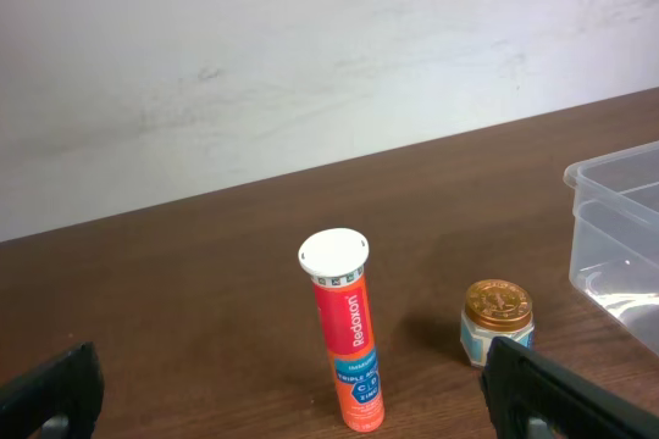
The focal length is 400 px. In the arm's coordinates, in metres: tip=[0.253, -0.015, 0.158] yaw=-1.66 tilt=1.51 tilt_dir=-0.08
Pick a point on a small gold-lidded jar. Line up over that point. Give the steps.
Small gold-lidded jar: pixel (496, 320)
Going straight down, the gripper lands: below the picture
Offset right in the picture: about 0.100 m
Offset up in the picture: about 0.111 m
Picture right, in the arm's axes = (cos(yaw), sin(yaw)) = (cos(-1.66), sin(-1.66)) = (-0.089, -0.996)
Picture up, in the arm's axes = (-sin(yaw), cos(yaw)) = (0.996, -0.089)
Move = offset right * picture right + offset up * picture up = 0.100 * (-0.089, -0.996) + 0.111 * (0.996, -0.089) = (0.102, -0.109) m
Target = tip + move = (0.253, -0.015) + (0.102, -0.109) = (0.355, -0.124) m
Distance to move = sqrt(0.102^2 + (-0.109)^2) = 0.149 m
Already lined up (within 0.02 m)? 0.149 >= 0.02, so no
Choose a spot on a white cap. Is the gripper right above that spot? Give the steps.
White cap: pixel (333, 253)
Going straight down, the gripper lands: below the picture
Offset right in the picture: about 0.012 m
Offset up in the picture: about 0.083 m
Picture right, in the arm's axes = (cos(yaw), sin(yaw)) = (cos(-1.66), sin(-1.66)) = (-0.089, -0.996)
Picture up, in the arm's axes = (-sin(yaw), cos(yaw)) = (0.996, -0.089)
Move = offset right * picture right + offset up * picture up = 0.012 * (-0.089, -0.996) + 0.083 * (0.996, -0.089) = (0.082, -0.019) m
Target = tip + move = (0.253, -0.015) + (0.082, -0.019) = (0.335, -0.034) m
Distance to move = sqrt(0.082^2 + (-0.019)^2) = 0.084 m
Lined up (within 0.02 m)? 0.084 >= 0.02, so no
